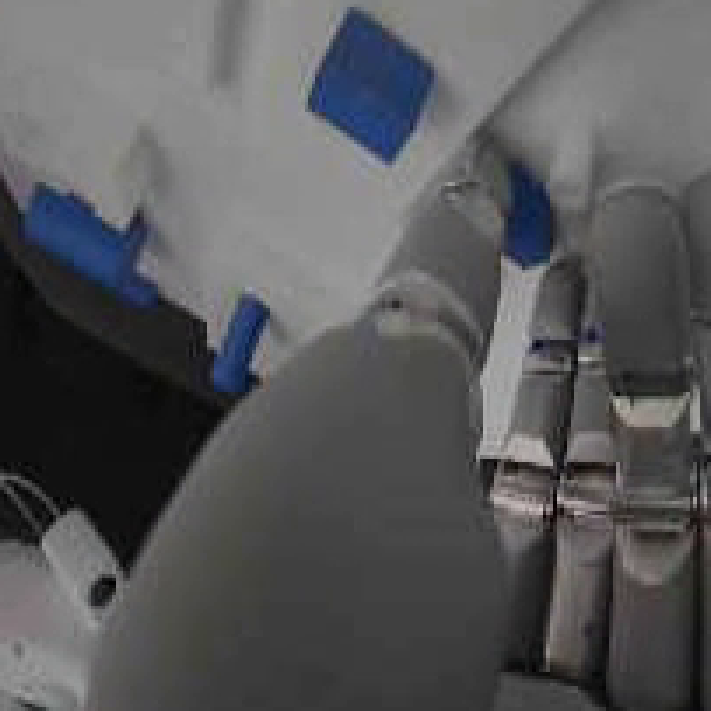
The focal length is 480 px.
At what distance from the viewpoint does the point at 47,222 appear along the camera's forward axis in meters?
0.223

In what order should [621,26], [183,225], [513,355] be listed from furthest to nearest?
[183,225] → [513,355] → [621,26]

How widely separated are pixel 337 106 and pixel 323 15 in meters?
0.024

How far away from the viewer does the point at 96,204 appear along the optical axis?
222mm

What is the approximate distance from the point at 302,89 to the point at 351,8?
0.033 metres

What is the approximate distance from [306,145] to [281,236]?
57 millimetres

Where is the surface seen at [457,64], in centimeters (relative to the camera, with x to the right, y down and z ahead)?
(1.9, -4.8, 9.0)

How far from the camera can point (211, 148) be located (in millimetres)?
164

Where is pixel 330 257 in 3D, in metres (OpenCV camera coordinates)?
(-0.010, -0.031, 0.189)

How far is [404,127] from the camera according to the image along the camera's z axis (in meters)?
0.089

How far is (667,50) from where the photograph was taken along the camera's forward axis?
72 millimetres

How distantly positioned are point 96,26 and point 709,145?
167mm

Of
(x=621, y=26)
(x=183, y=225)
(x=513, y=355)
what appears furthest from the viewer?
(x=183, y=225)

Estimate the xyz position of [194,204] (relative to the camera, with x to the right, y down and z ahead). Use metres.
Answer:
(-0.072, -0.053, 0.206)

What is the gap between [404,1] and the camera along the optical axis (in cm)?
8.4

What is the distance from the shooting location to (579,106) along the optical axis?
93mm

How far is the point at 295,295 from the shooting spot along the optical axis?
230 mm

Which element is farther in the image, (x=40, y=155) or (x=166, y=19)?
(x=40, y=155)

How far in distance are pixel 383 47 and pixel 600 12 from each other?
43 millimetres

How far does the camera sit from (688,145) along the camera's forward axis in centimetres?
8.4

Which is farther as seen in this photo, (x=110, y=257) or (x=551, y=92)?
(x=110, y=257)

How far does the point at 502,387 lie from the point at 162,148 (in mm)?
169
